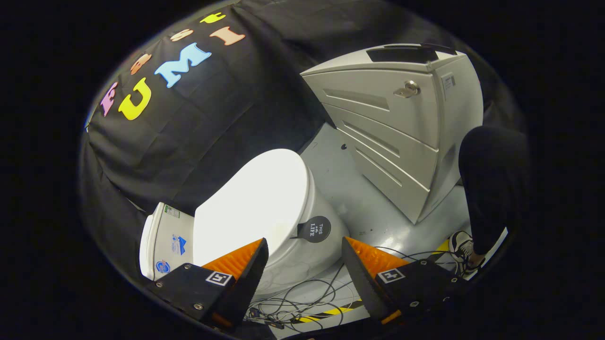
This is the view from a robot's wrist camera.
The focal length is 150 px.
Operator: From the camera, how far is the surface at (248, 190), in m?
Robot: 0.333
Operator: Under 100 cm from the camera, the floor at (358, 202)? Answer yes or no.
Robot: Yes.
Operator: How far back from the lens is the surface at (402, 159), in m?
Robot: 0.243
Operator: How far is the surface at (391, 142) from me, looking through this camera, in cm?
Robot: 23.9
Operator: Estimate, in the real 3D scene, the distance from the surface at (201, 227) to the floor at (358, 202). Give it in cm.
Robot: 59.4
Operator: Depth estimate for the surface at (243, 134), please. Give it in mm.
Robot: 915
